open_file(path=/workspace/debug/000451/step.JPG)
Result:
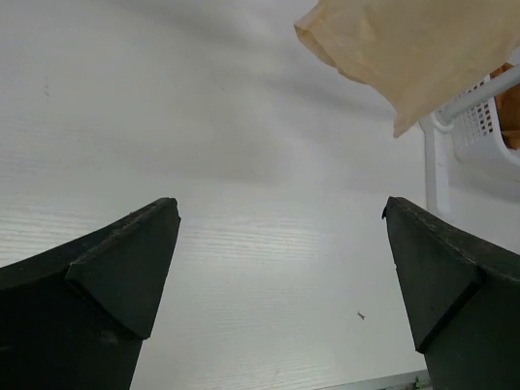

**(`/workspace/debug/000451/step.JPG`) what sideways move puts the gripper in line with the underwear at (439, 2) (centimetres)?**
Right 11.8 cm.

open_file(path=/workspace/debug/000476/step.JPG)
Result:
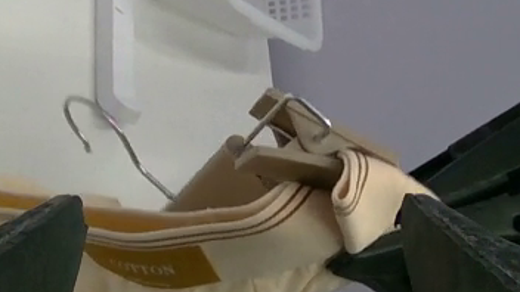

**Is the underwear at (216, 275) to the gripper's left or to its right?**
Left.

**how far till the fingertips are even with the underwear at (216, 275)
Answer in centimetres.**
0.9 cm.

